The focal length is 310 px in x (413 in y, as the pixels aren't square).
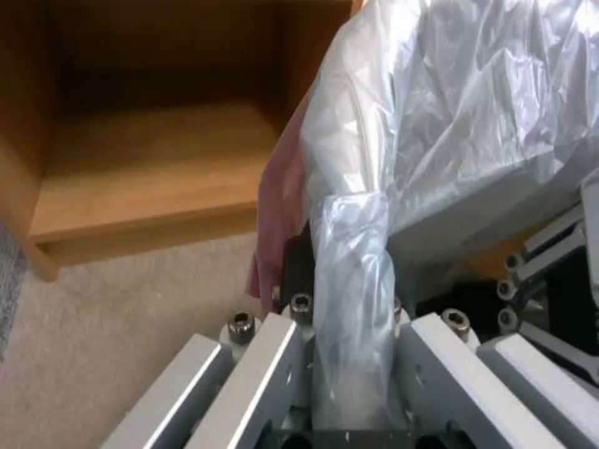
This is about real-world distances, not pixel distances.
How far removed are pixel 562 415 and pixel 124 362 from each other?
1.353 ft

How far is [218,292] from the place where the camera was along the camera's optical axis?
426 mm

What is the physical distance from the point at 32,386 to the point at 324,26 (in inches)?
18.21

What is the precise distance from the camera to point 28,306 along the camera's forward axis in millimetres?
378

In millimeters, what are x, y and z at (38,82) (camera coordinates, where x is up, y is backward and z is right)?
(145, -415, -359)

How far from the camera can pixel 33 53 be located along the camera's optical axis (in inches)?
16.12

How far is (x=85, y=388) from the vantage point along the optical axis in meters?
0.344

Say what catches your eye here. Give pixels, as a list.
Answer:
- garbage bag (352, 275)

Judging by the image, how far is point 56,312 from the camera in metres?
0.379

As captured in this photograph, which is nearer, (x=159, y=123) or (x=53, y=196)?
(x=53, y=196)

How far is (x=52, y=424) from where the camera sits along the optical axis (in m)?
0.323

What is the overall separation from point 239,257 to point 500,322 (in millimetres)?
343

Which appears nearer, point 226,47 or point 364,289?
point 364,289

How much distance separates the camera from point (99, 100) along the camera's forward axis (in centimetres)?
49.3

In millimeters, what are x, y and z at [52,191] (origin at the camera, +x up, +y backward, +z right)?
(31, -388, -319)

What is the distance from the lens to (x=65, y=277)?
0.401 metres

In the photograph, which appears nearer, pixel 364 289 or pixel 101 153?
pixel 364 289

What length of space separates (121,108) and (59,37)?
0.457 feet
